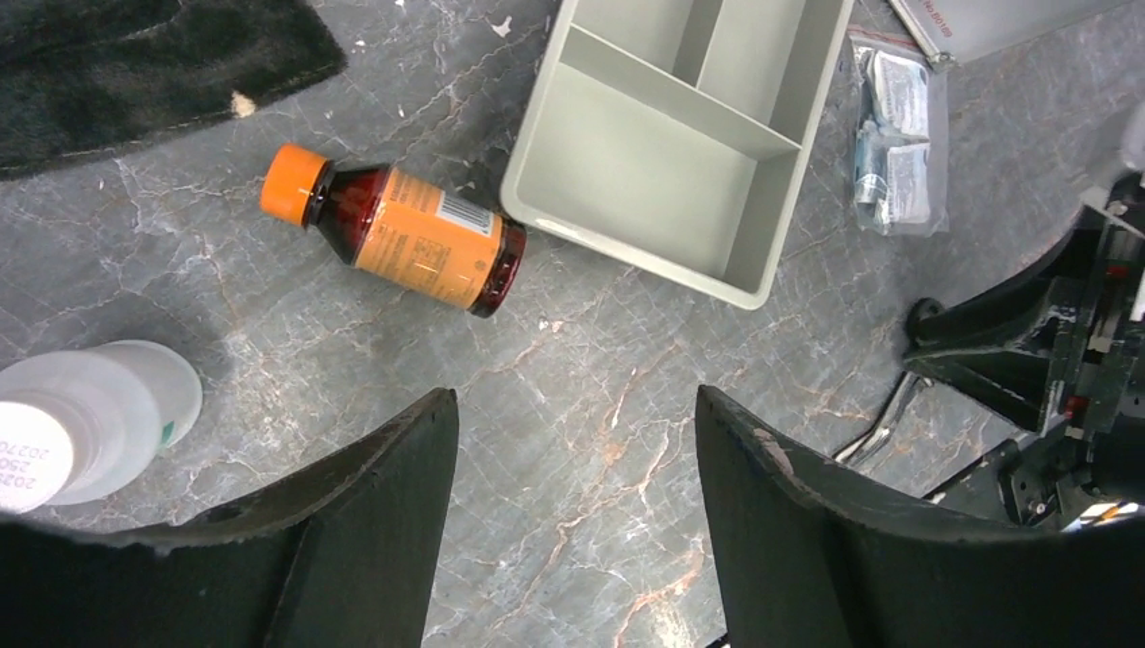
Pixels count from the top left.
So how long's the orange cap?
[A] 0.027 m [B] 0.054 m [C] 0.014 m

A

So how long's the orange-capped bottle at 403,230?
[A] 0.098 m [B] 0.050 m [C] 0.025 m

A

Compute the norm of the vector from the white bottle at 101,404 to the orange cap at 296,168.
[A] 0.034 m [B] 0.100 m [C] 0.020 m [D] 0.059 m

B

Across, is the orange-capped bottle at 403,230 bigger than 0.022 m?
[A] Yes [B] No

A

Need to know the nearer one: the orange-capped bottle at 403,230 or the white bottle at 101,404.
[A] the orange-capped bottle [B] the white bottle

B

